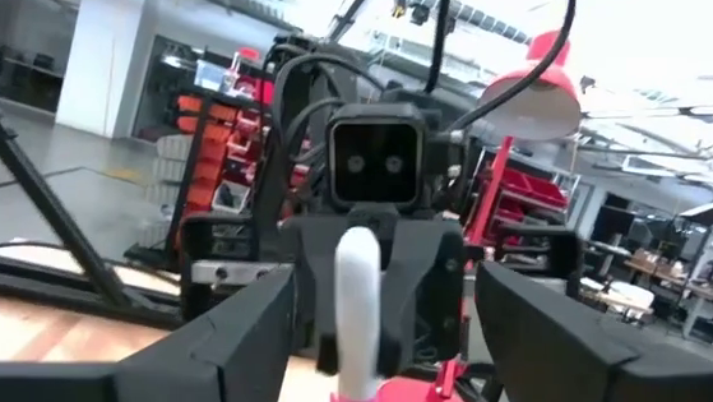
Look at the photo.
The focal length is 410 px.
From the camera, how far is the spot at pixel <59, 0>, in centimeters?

About 451.1 cm

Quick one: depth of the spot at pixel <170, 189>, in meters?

About 2.480 m

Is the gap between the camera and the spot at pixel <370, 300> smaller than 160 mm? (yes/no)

Yes

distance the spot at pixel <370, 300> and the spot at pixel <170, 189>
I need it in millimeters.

About 2636 mm

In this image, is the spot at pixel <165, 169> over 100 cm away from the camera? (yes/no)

Yes

